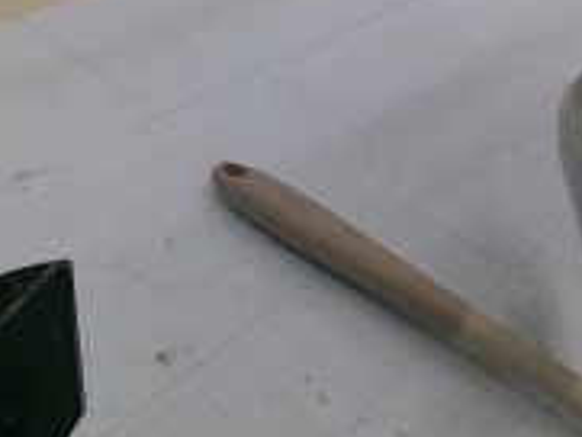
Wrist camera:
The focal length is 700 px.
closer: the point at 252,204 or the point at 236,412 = point at 236,412
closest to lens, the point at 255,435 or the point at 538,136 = point at 255,435
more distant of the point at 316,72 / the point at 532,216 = point at 316,72
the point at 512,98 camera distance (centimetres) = 40
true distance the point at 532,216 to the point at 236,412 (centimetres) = 17
